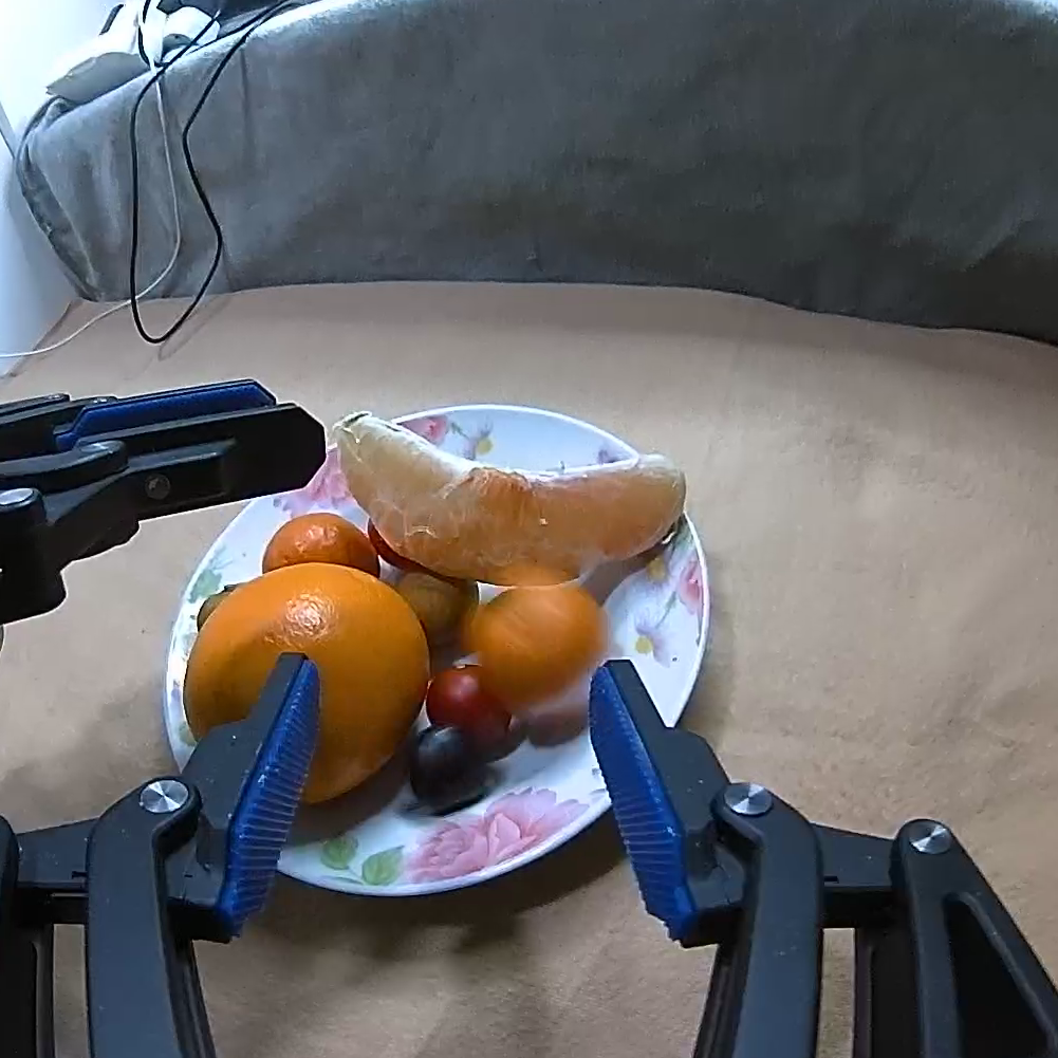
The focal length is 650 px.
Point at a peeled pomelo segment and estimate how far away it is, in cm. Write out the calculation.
Position in the image: (464, 519)
Edges: (348, 486), (667, 532)
Size in pixels = √((667 - 348)² + (532 - 486)²) = 322 px
Physical size ≈ 9.9 cm
Depth = focal length × physical size / size in pixels = 650 × 9.9 / 322 = 20.0 cm
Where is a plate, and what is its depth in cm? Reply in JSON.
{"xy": [370, 838], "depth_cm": 15.8}
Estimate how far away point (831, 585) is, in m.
0.190
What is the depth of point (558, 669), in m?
0.160
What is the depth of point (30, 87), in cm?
42.6
